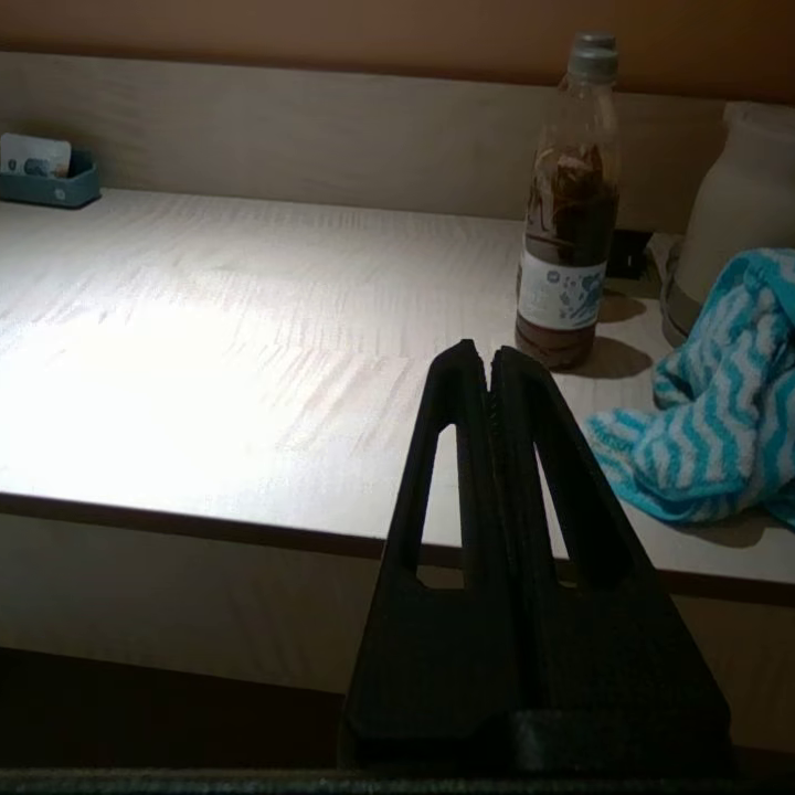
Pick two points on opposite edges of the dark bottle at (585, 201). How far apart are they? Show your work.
Actual span ≈ 6.3 cm
Opposite edges: (530, 194), (616, 206)
Span in pixels = √((616 - 530)² + (206 - 194)²) = 87 px
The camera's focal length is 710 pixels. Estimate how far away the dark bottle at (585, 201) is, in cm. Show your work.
Depth = focal length · actual span / span in pixels = 710 · 6.3 / 87 = 51.4 cm
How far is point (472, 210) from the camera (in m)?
0.846
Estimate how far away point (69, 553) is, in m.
0.465
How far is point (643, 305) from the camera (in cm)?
68.6
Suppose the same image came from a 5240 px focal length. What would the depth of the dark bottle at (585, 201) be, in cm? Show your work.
Depth = focal length · actual span / span in pixels = 5240 · 6.3 / 87 = 379.4 cm
